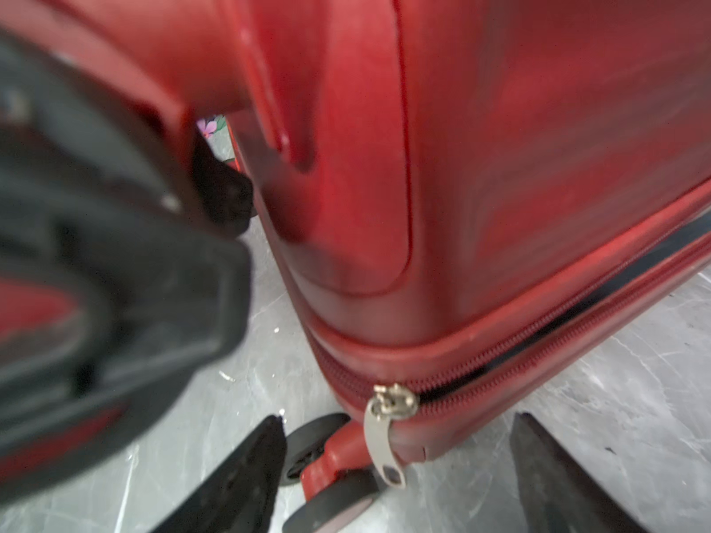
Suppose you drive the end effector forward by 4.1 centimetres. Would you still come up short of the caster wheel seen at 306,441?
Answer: yes
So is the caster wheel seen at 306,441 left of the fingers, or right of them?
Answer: left
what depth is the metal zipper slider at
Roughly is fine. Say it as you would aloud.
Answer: ten centimetres
